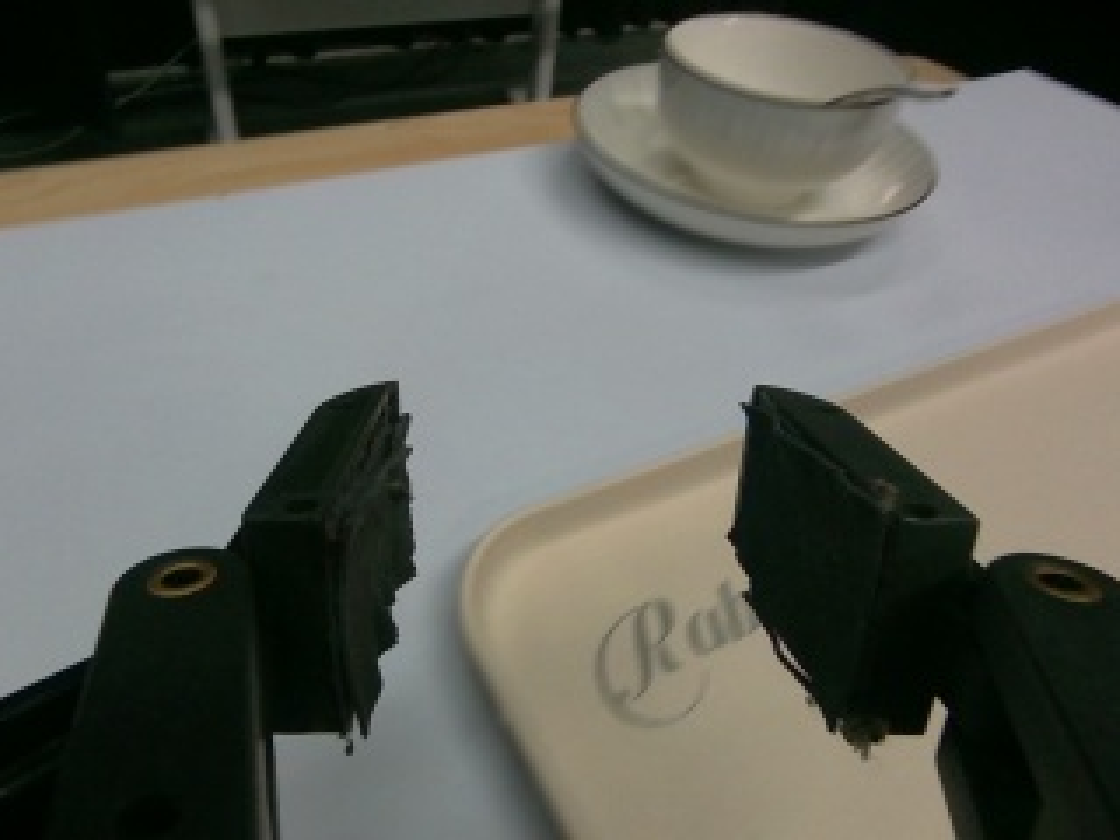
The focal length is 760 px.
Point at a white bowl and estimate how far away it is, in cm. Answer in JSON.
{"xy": [754, 68], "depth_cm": 39.5}
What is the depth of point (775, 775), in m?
0.185
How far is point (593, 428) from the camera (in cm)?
27.1
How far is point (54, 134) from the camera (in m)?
1.670
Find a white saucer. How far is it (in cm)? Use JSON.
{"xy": [887, 187], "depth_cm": 37.4}
